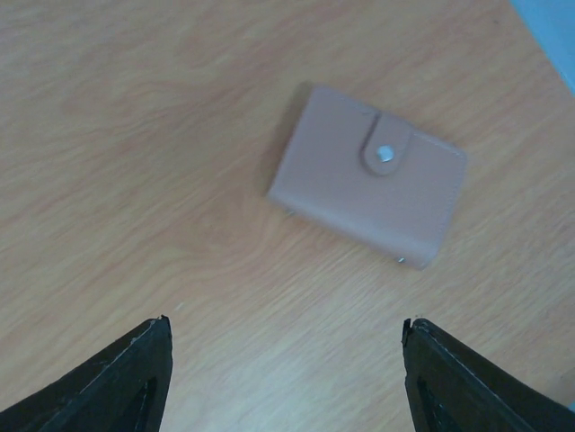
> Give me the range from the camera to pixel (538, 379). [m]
Somewhere near 0.232 meters.
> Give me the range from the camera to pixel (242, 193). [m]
Somewhere near 0.221 meters.
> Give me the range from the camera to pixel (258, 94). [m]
Somewhere near 0.224 meters.
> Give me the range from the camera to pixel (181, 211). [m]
Somewhere near 0.217 meters.
